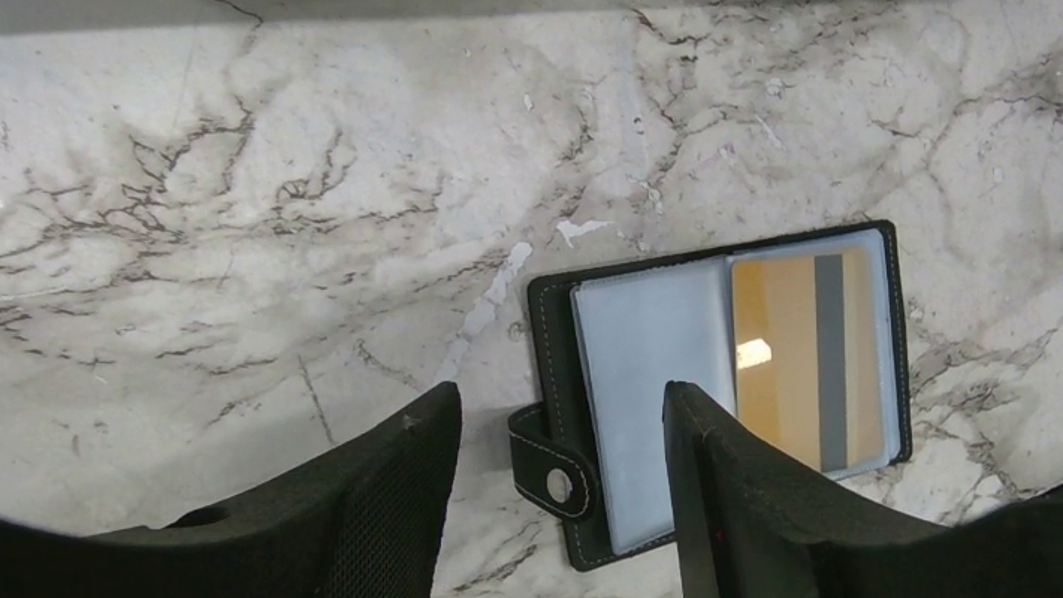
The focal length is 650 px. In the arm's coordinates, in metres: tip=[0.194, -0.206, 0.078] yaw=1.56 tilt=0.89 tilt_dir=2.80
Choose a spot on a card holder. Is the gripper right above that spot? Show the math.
Card holder: pixel (553, 444)
Going straight down, the gripper lands at: (491, 361)
Error right in the picture ≈ 0.009 m
Error up in the picture ≈ -0.021 m
Picture right, in the arm's axes = (cos(yaw), sin(yaw)) = (cos(1.56), sin(1.56)) = (0.011, 1.000)
Picture up, in the arm's axes = (-sin(yaw), cos(yaw)) = (-1.000, 0.011)
Move = error right · picture right + error up · picture up = 0.009 · (0.011, 1.000) + (-0.021) · (-1.000, 0.011) = (0.021, 0.009) m
New position = tip + move = (0.194, -0.206) + (0.021, 0.009) = (0.215, -0.197) m
Distance to move = √(0.021² + 0.009²) = 0.023 m
Lined up (within 0.02 m)? 0.023 ≥ 0.02, so no
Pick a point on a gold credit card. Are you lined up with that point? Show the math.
Gold credit card: pixel (809, 389)
Going straight down, the gripper lands at: (491, 361)
Error right in the picture ≈ 0.121 m
Error up in the picture ≈ -0.015 m
Picture right, in the arm's axes = (cos(yaw), sin(yaw)) = (cos(1.56), sin(1.56)) = (0.011, 1.000)
Picture up, in the arm's axes = (-sin(yaw), cos(yaw)) = (-1.000, 0.011)
Move = error right · picture right + error up · picture up = 0.121 · (0.011, 1.000) + (-0.015) · (-1.000, 0.011) = (0.016, 0.121) m
New position = tip + move = (0.194, -0.206) + (0.016, 0.121) = (0.210, -0.085) m
Distance to move = √(0.016² + 0.121²) = 0.122 m
Lined up (within 0.02 m)? 0.122 ≥ 0.02, so no
